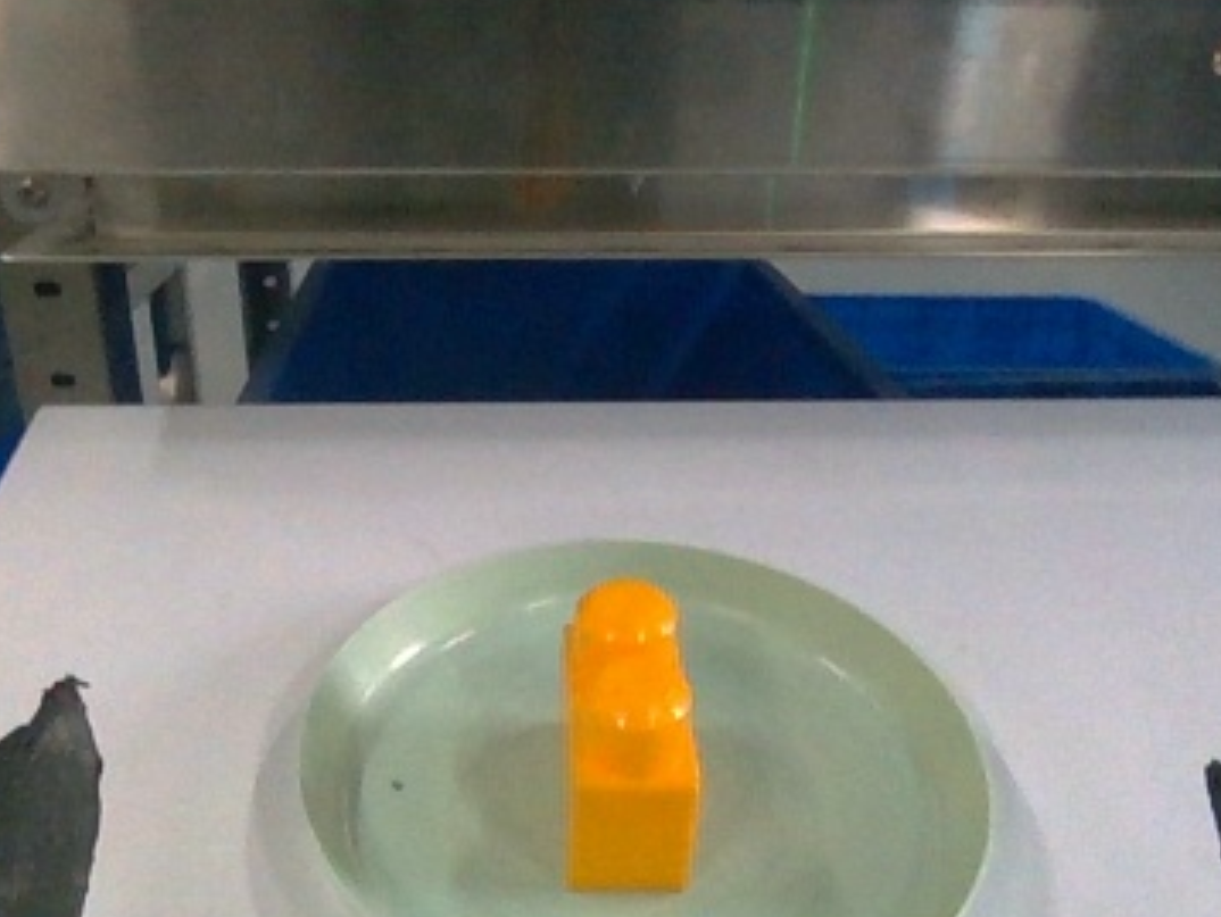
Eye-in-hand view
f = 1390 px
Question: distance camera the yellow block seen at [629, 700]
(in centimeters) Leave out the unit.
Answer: 32.3

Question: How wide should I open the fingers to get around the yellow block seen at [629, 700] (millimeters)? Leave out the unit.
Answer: 30

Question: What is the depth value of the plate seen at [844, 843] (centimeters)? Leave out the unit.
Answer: 35.8

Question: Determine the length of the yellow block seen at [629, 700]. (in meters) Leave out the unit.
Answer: 0.076

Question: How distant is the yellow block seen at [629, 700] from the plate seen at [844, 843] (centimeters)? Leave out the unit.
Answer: 8.0

